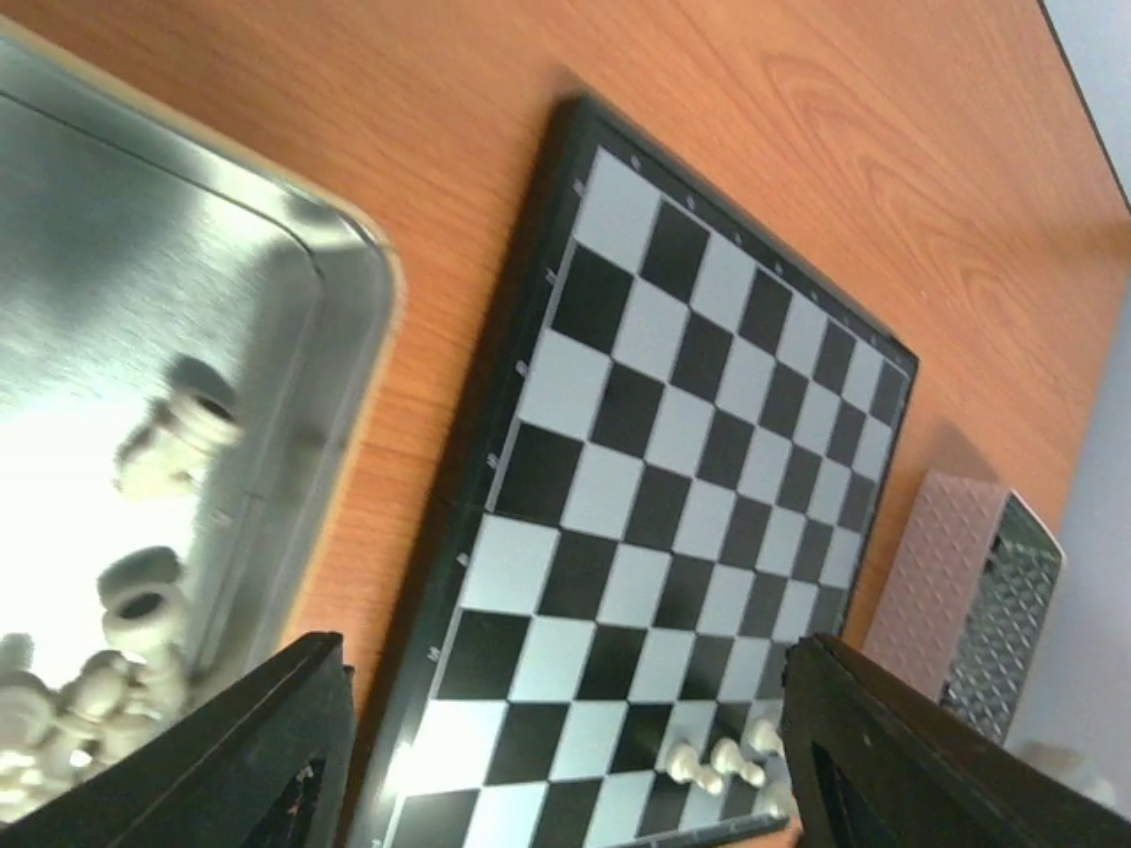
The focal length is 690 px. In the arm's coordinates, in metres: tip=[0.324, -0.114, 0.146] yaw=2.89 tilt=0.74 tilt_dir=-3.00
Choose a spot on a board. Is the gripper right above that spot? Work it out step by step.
Board: pixel (690, 405)
Where the gripper would land: (289, 501)
Error right in the picture ≈ 0.161 m
Error up in the picture ≈ 0.011 m
Picture right, in the arm's axes = (cos(yaw), sin(yaw)) = (cos(2.89), sin(2.89)) = (-0.969, 0.249)
Picture up, in the arm's axes = (-sin(yaw), cos(yaw)) = (-0.249, -0.969)
Move = error right × picture right + error up × picture up = 0.161 × (-0.969, 0.249) + 0.011 × (-0.249, -0.969) = (-0.159, 0.029) m
Goal = tip + move = (0.324, -0.114) + (-0.159, 0.029) = (0.165, -0.085) m
Distance to move = √((-0.159)² + 0.029²) = 0.162 m
Lined up (within 0.02 m)? 0.162 ≥ 0.02, so no
